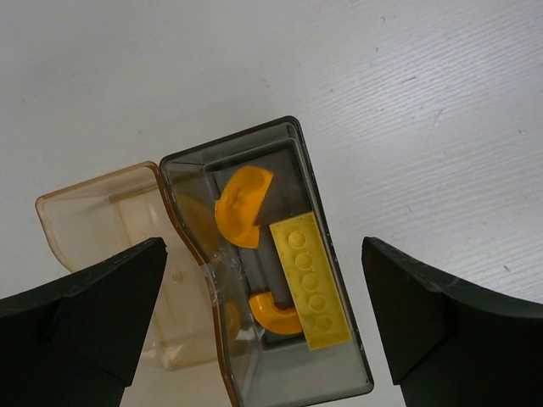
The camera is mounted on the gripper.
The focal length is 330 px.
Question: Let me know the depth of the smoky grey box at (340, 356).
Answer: about 8.6 inches

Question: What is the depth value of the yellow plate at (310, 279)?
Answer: about 9.1 inches

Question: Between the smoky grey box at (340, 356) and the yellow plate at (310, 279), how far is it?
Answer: about 2.1 inches

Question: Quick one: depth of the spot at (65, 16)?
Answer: about 9.6 inches

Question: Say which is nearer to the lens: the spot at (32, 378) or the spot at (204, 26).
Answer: the spot at (32, 378)

